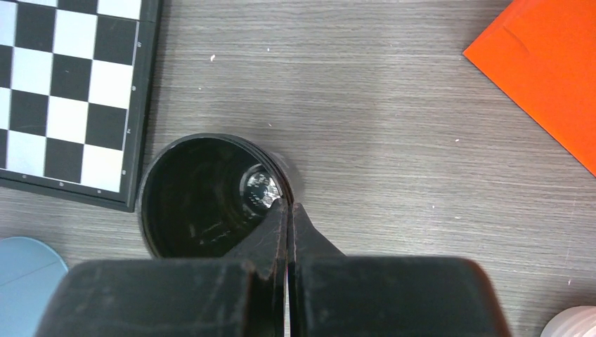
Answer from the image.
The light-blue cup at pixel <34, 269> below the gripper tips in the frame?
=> yes
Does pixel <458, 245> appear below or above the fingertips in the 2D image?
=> below
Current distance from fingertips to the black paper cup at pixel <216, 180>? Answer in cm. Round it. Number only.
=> 7
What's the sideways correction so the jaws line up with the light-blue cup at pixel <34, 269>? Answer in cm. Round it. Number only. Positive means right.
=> -22
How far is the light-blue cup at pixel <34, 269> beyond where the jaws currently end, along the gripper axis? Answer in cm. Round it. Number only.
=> 2
